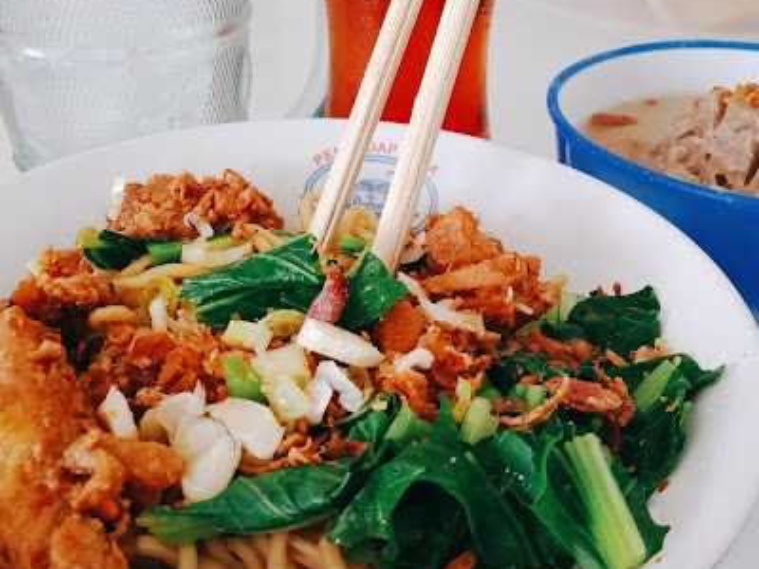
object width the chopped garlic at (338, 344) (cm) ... 0.7
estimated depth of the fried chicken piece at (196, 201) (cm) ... 38.7
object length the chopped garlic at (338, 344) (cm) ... 1.9
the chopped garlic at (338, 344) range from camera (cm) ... 33.8
